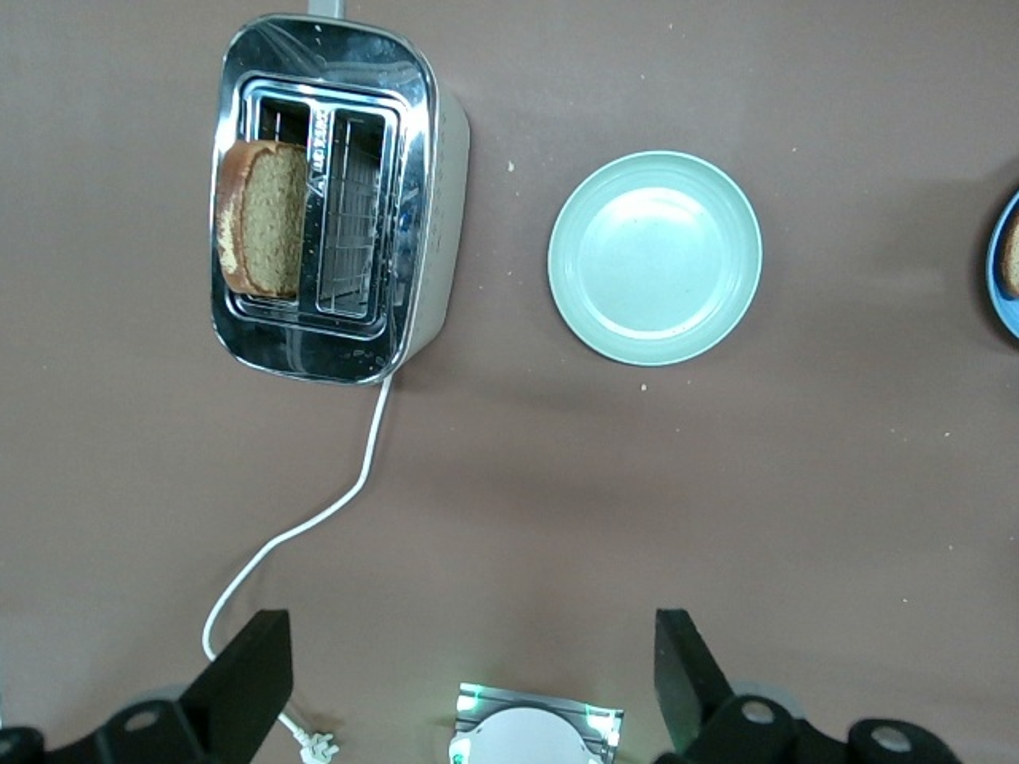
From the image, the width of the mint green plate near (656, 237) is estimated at 20 cm.
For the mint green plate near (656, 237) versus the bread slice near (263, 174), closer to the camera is the bread slice.
